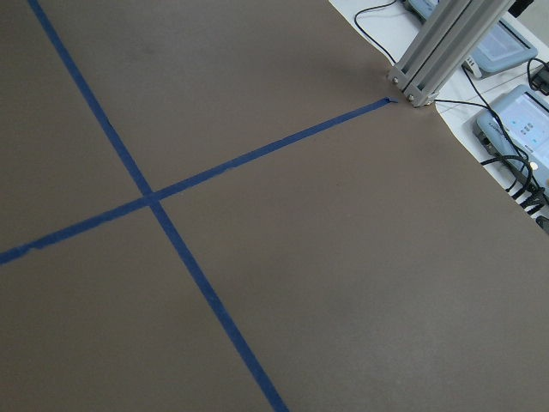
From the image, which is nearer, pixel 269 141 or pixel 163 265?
pixel 163 265

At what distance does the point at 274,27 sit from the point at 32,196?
0.378 m

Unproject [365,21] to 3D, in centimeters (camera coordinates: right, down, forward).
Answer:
(18.4, -37.3, 80.6)

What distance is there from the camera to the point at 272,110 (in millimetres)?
467

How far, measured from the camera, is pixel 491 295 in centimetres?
42.1

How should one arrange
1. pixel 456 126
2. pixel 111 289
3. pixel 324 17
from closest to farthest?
pixel 111 289, pixel 324 17, pixel 456 126

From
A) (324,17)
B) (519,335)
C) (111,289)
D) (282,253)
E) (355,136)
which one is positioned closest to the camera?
(111,289)

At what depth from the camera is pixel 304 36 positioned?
0.556 m

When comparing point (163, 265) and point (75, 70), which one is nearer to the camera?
point (163, 265)

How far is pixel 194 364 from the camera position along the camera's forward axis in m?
0.307

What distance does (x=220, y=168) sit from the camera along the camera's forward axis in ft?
1.328

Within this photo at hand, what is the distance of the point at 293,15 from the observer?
57.4 cm

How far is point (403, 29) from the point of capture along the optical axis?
0.828 metres

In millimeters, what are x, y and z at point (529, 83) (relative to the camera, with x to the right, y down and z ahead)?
(533, -254, 829)

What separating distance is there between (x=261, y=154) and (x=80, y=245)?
0.198m

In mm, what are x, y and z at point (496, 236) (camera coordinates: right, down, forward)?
(260, 37, 467)

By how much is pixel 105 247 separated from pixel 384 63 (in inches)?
17.90

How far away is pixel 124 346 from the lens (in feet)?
0.984

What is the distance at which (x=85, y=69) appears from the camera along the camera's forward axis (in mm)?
420

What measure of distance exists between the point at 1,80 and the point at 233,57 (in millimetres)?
249

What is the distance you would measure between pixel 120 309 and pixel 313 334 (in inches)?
6.36

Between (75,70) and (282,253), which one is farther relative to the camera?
(75,70)

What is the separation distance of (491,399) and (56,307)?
1.258ft
